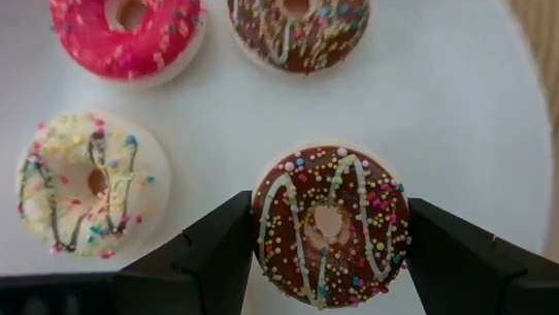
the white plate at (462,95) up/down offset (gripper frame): 1.4 inches up
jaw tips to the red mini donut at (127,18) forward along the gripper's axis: 0.7 inches
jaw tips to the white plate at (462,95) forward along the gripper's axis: 0.5 inches
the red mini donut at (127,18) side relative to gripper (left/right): left
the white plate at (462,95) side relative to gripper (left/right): right
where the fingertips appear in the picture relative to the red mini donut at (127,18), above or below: below
